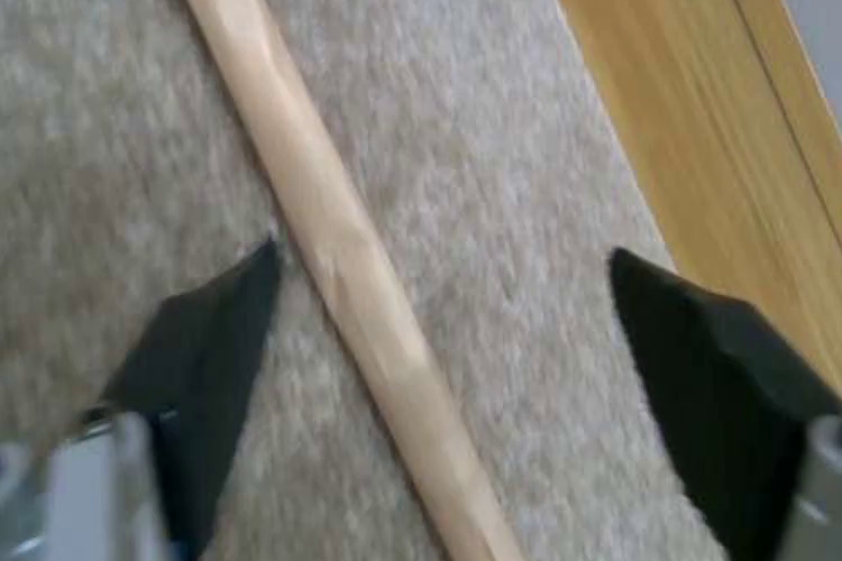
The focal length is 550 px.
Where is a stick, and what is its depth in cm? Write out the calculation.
Position in the image: (339, 253)
Edges: (309, 276), (380, 243)
Apparent span = √((380 - 309)² + (276 - 243)²) = 78 px
Real span ≈ 1.8 cm
Depth = focal length × real span / apparent span = 550 × 1.8 / 78 = 12.7 cm
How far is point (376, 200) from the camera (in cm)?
16.6
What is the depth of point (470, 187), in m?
0.20
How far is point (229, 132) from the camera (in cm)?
13.6
